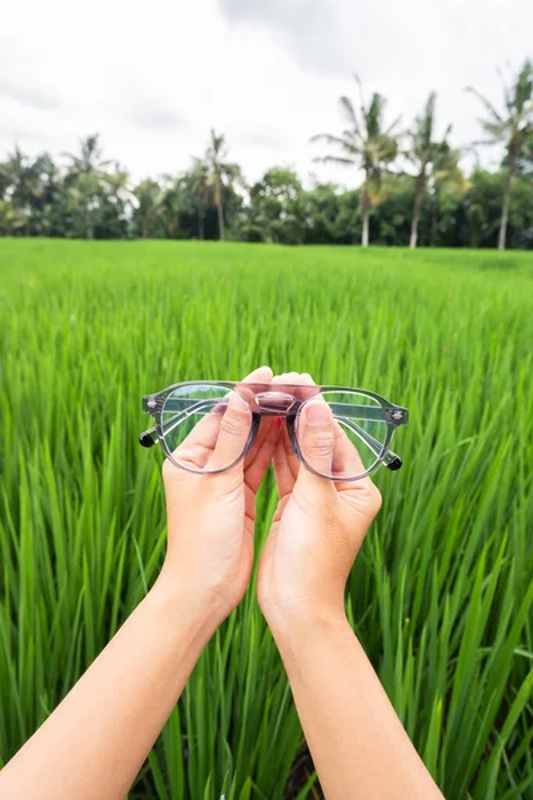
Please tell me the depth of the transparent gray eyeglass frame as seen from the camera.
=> Approx. 36.5cm
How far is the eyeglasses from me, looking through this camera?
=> Approx. 35.9cm
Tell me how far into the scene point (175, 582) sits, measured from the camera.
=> Approx. 31.4cm
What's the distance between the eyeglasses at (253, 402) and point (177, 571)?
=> Approx. 9.4cm
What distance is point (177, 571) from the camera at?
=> Approx. 31.8cm
